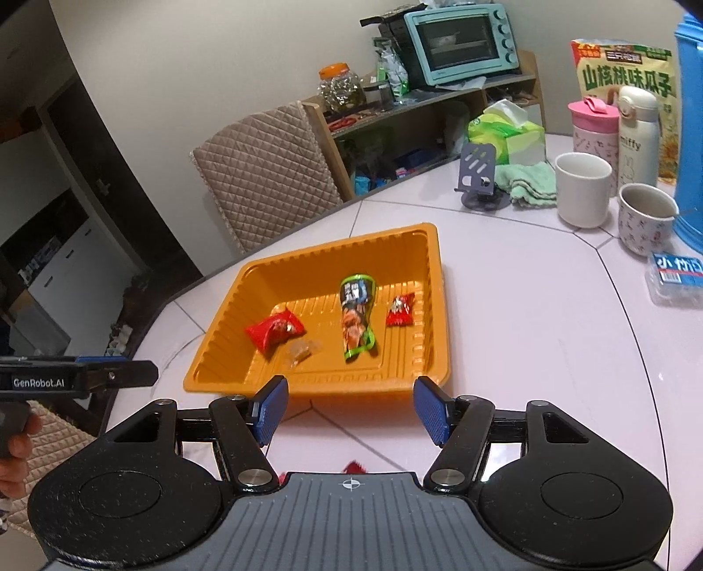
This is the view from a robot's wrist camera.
1. After rotating the frame by 180°, which direction from the white cup at x=579, y=187, right or left, would you look to find the small red wrapper at x=281, y=326?
Right.
2. If the image were rotated by two quarter turns, would the white cup at x=579, y=187 sit on the left or right?
Left.
